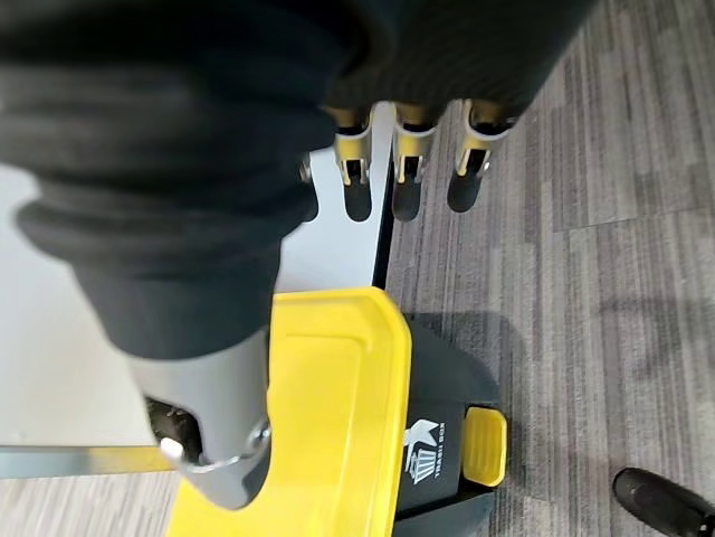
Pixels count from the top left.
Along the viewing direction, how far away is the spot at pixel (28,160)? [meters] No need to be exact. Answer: 0.04 meters.
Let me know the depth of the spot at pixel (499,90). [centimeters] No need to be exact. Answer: 8 centimeters.
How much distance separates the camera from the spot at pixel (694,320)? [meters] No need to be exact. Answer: 0.50 meters.
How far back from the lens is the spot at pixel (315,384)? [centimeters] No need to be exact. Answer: 34 centimeters.
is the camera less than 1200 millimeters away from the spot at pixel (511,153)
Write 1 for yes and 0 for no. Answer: 1
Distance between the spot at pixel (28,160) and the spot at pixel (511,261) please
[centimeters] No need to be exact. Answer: 72 centimeters.
